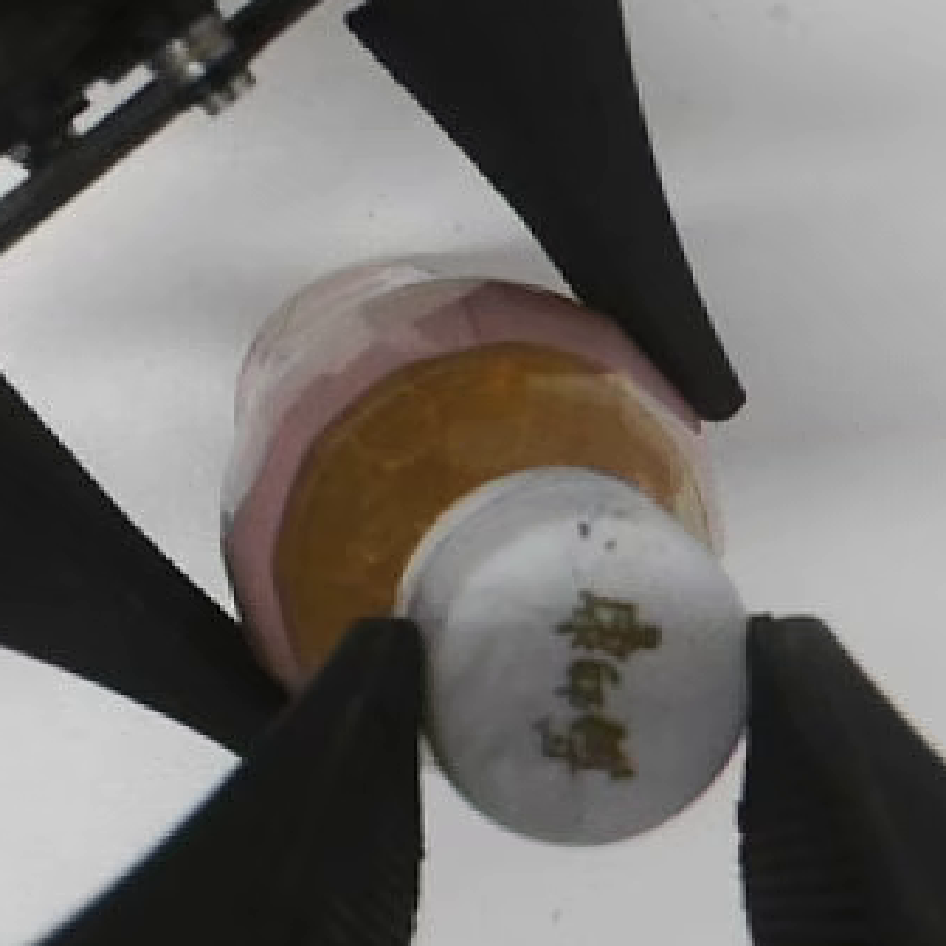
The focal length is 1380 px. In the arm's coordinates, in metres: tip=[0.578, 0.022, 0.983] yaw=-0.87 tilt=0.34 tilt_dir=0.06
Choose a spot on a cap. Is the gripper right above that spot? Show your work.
Cap: at (581, 694)
Going straight down, the gripper lands at: (588, 724)
Offset right in the image: about -0.002 m
Offset up in the image: about 0.004 m
Image right, in the arm's axes = (cos(yaw), sin(yaw)) = (cos(-0.87), sin(-0.87)) = (0.645, -0.764)
Image up, in the arm's axes = (-sin(yaw), cos(yaw)) = (0.764, 0.645)
Move = offset right * image right + offset up * image up = -0.002 * (0.645, -0.764) + 0.004 * (0.764, 0.645) = (0.002, 0.004) m
Target = tip + move = (0.578, 0.022) + (0.002, 0.004) = (0.580, 0.026) m
Distance to move = sqrt(0.002^2 + 0.004^2) = 0.004 m
Lined up (within 0.02 m)? 0.004 < 0.02, so yes
